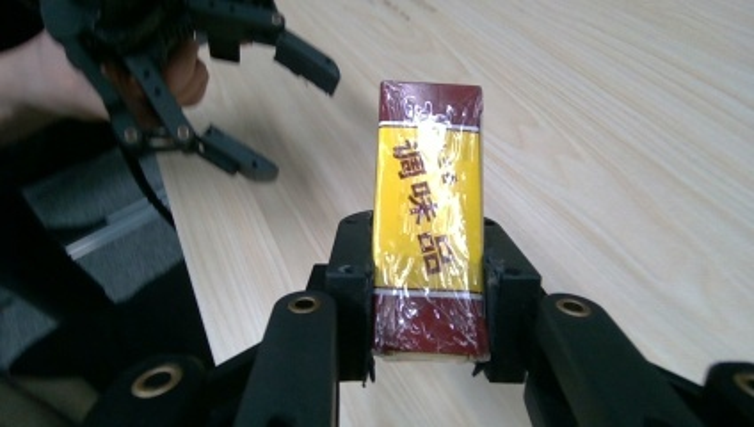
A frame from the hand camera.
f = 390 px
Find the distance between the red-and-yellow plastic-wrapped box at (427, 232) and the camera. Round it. 3 inches
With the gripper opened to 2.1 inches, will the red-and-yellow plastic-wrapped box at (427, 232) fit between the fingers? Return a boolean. True
